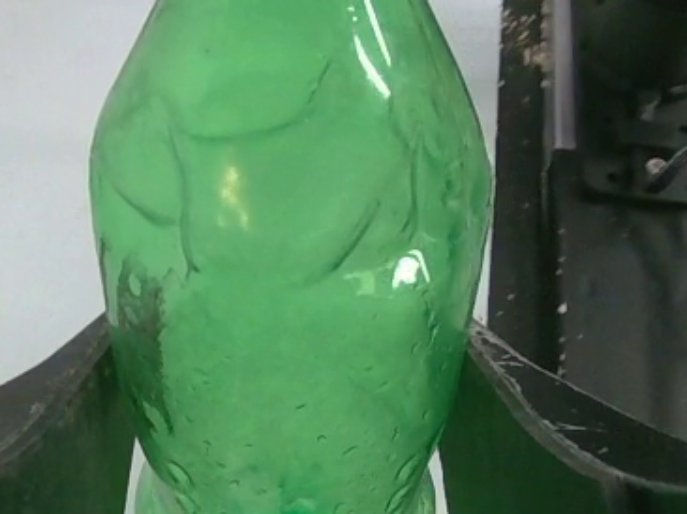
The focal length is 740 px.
the surface at (560, 419) distance to camera: 92 mm
the surface at (274, 421) distance from lens: 107 mm
farther item, the surface at (686, 432) vs the surface at (637, 92): The surface at (637, 92)
the surface at (599, 291) camera range: 355 mm
range to the surface at (451, 287): 111 mm
the surface at (479, 29) range from camera: 459 mm
